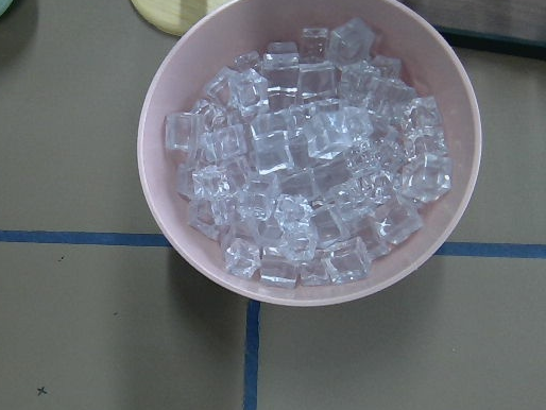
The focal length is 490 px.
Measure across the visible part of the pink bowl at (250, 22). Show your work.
Real span ≈ 20.6 cm
Edges: (137, 151), (479, 151)
Span in pixels = 479 - 137 = 342 px
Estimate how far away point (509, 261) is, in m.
0.362
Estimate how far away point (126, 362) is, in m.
0.390
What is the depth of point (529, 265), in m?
0.360
